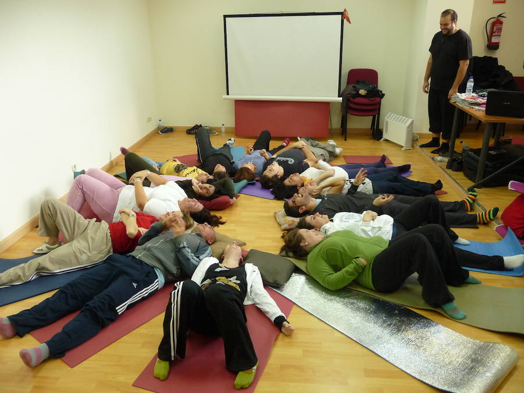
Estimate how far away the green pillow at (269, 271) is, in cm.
291.3
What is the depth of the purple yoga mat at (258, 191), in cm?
443.4
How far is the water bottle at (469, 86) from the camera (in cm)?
498.8
